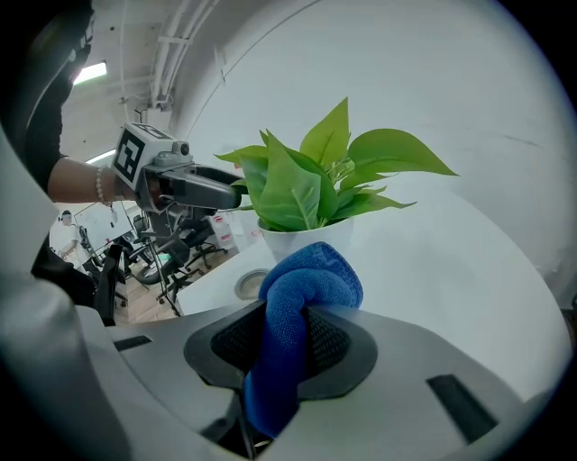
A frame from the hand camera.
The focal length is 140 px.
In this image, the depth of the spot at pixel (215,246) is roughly 212.9 centimetres.
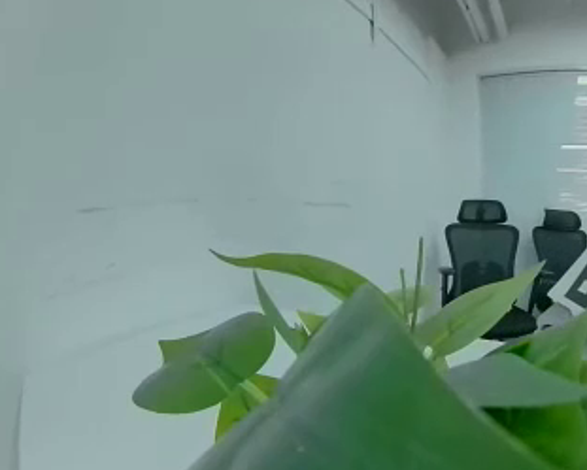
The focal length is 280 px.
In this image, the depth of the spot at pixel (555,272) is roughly 162.2 centimetres.
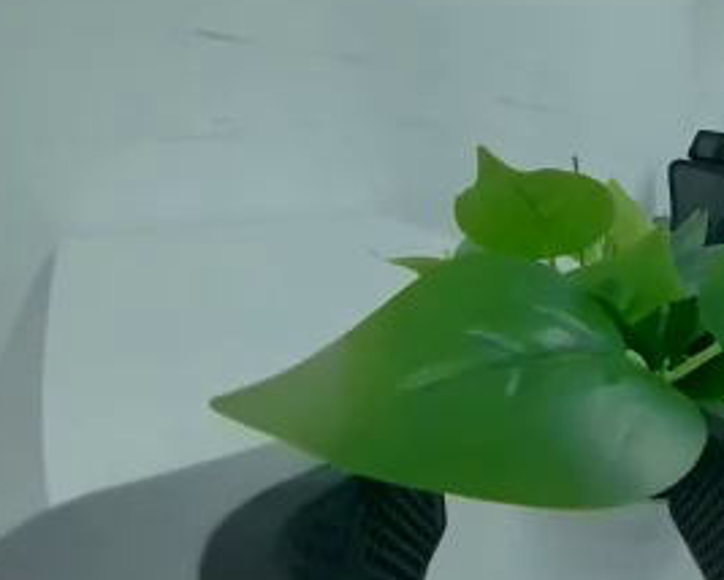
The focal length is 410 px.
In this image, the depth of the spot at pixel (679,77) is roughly 157.9 centimetres.
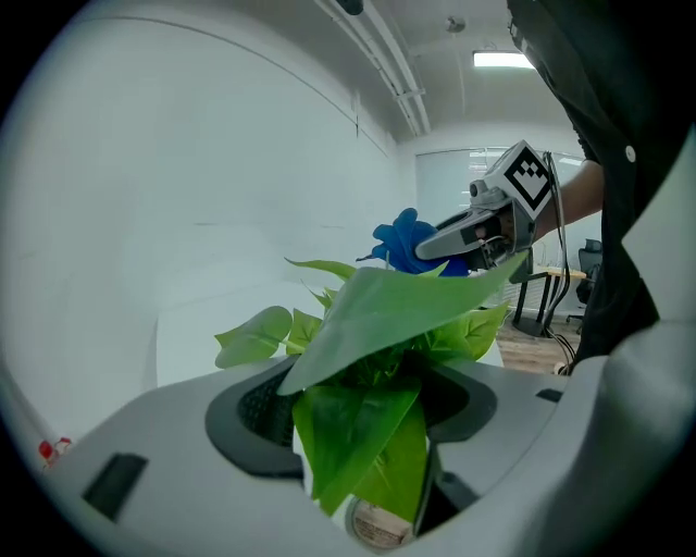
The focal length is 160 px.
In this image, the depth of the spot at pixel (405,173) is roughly 232.8 centimetres.
